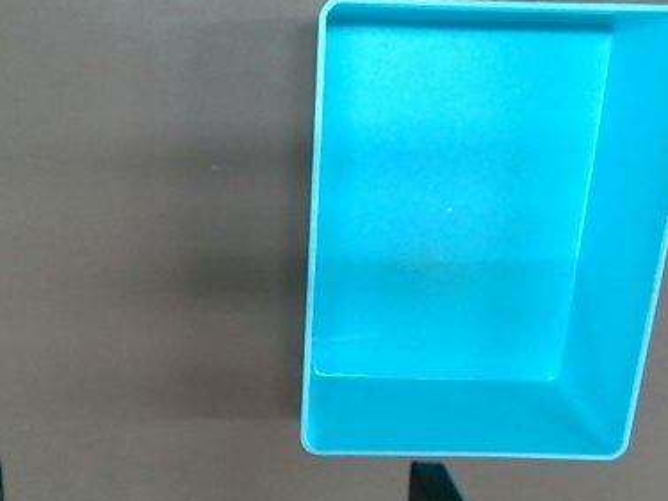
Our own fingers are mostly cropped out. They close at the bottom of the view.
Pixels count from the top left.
> Looking down from my wrist, is the turquoise bin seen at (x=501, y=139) off to my left?
no
> Should the gripper go up or down in the onboard camera view so it's aimed squarely at the turquoise bin?
up
> Question for the scene: gripper goes 260 mm ahead in its facing direction — is the turquoise bin still beyond it?
yes
